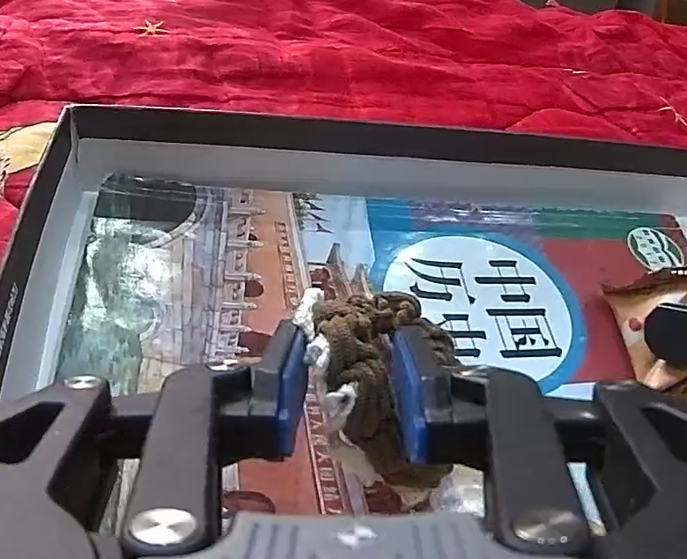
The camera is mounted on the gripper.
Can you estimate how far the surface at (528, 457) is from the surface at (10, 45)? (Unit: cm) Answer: 34.1 cm
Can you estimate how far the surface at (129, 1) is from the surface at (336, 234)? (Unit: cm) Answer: 23.4 cm
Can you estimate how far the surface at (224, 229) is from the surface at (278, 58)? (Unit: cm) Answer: 14.4 cm
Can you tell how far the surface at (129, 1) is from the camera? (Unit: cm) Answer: 36.6 cm
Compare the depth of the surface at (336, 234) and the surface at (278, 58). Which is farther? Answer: the surface at (278, 58)
